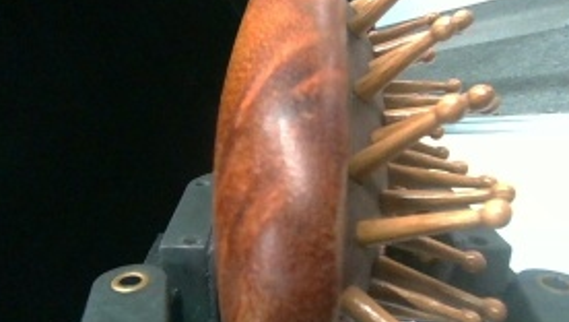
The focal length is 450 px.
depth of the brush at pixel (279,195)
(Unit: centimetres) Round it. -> Its depth is about 6 cm.
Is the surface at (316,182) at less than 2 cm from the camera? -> Nope.
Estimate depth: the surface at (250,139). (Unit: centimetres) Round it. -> 6 cm.
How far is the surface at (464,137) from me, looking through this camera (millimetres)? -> Estimated at 467 mm.
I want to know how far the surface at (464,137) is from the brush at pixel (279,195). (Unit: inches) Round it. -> About 18 in apart.
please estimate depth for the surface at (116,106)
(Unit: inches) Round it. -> Close to 48 in.
